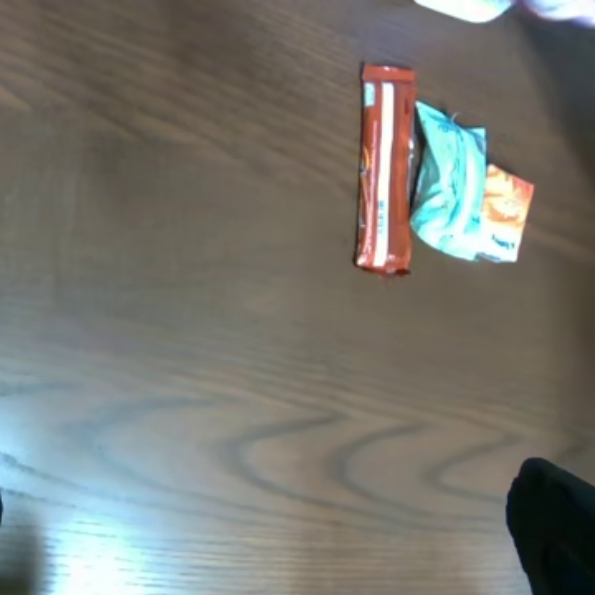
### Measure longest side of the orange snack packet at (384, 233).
~0.174m

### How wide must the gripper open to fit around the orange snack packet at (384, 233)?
~0.040m

